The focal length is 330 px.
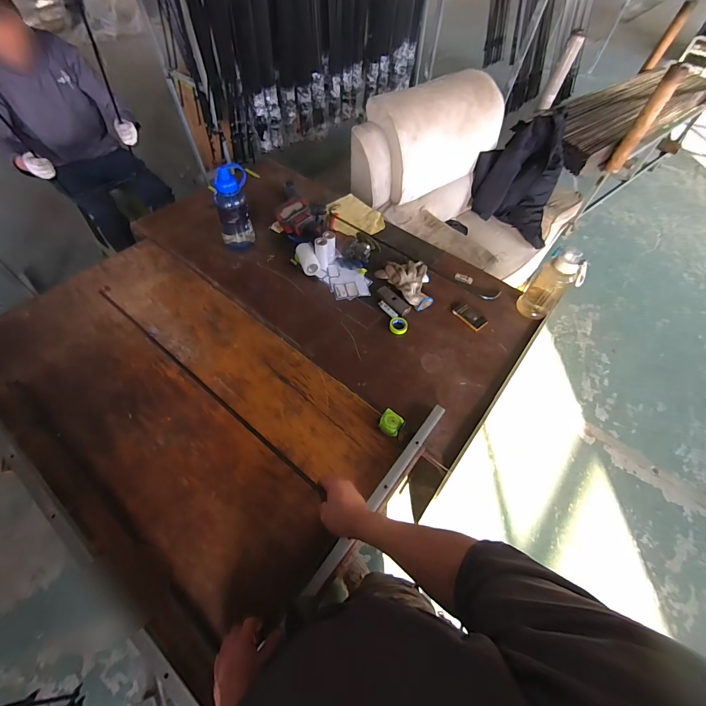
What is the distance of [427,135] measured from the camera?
1.559m

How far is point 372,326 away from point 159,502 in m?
0.693

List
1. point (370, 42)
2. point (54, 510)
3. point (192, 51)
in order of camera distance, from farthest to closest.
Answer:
point (370, 42) > point (192, 51) > point (54, 510)

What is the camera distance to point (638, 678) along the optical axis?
0.602ft

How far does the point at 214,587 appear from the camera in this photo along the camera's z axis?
2.079ft

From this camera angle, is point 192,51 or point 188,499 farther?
point 192,51

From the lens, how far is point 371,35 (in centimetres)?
213.7

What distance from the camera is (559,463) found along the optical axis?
1505 mm

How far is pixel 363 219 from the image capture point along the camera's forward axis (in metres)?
1.290

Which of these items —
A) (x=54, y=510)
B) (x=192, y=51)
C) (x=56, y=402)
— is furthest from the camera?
(x=192, y=51)

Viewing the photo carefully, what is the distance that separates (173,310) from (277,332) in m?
0.328

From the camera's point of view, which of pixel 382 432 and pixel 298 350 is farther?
pixel 298 350

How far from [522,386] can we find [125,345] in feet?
5.683

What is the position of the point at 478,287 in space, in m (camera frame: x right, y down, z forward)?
(0.433, -0.227, 1.122)

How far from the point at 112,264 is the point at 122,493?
74.2cm

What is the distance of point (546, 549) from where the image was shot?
134.8 centimetres

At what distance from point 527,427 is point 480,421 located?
3.112ft

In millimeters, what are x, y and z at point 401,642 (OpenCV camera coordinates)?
(46, 278, 312)

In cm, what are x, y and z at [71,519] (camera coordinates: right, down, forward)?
(-58.9, 34.8, 68.0)

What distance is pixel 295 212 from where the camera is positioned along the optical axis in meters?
1.160

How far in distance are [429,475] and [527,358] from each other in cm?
87.6

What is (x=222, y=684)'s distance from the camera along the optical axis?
50.3 cm

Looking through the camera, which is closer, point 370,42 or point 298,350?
point 298,350
